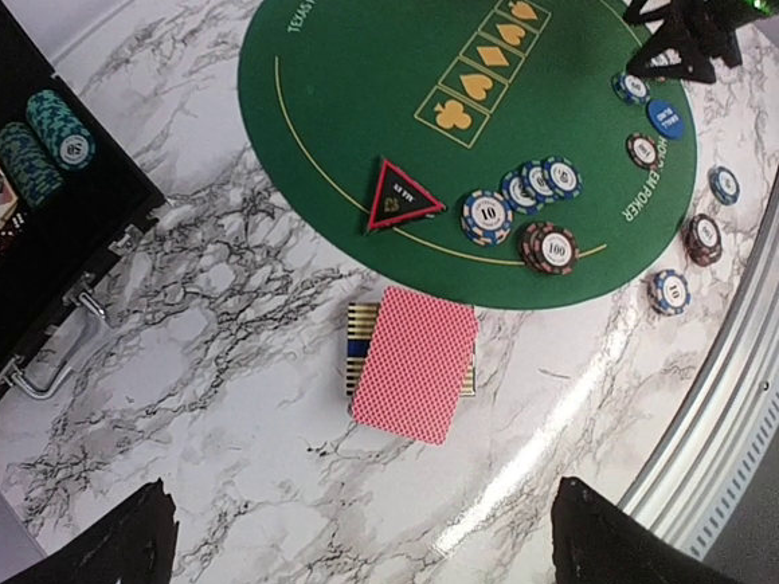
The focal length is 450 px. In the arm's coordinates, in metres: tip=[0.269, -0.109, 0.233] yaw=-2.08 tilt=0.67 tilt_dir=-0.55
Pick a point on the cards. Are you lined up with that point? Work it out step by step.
Cards: at (414, 363)
Going straight down, the gripper lands at: (353, 428)
Error right in the image ≈ 0.040 m
Error up in the image ≈ 0.045 m
Image right, in the arm's axes = (cos(yaw), sin(yaw)) = (cos(-2.08), sin(-2.08)) = (-0.487, -0.873)
Image up, in the arm's axes = (-sin(yaw), cos(yaw)) = (0.873, -0.487)
Move = error right · image right + error up · image up = 0.040 · (-0.487, -0.873) + 0.045 · (0.873, -0.487) = (0.020, -0.057) m
New position = tip + move = (0.269, -0.109) + (0.020, -0.057) = (0.289, -0.166) m
Length of the move = √(0.020² + (-0.057)²) = 0.060 m
Lined up (within 0.02 m)? 0.060 ≥ 0.02, so no
